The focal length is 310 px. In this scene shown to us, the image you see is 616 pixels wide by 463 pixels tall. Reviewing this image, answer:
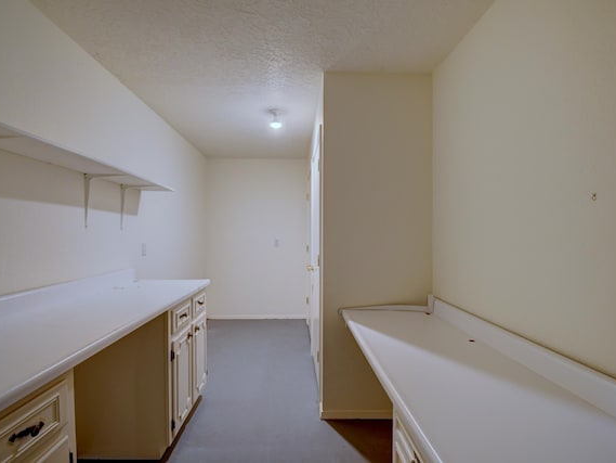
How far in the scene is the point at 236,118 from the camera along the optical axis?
292 centimetres

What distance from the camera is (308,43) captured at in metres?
1.76

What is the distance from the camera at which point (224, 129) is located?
324 centimetres

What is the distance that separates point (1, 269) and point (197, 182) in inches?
113

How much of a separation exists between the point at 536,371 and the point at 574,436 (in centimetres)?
40

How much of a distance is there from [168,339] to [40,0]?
1.76 m

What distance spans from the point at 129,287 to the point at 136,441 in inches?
36.6

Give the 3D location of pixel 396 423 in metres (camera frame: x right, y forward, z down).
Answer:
(0.36, 1.25, 0.77)

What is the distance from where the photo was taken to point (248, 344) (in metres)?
3.48

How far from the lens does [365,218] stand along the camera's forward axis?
6.91ft

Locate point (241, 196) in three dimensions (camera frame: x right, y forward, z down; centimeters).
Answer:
(-98, 452, -51)

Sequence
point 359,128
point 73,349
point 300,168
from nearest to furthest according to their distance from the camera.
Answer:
point 73,349
point 359,128
point 300,168

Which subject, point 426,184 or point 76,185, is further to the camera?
point 426,184

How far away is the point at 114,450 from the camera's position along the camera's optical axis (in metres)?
1.68

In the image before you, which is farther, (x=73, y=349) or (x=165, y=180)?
(x=165, y=180)

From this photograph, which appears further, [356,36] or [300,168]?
[300,168]

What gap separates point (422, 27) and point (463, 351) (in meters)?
1.63

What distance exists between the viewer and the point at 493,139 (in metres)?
1.48

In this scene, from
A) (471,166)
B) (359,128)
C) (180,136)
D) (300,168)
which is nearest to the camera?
(471,166)

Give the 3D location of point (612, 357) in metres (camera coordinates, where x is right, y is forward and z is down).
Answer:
(0.90, 0.93, 0.37)

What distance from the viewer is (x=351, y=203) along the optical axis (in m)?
2.10

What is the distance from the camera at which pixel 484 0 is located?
1448 millimetres

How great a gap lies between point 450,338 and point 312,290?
5.69 ft
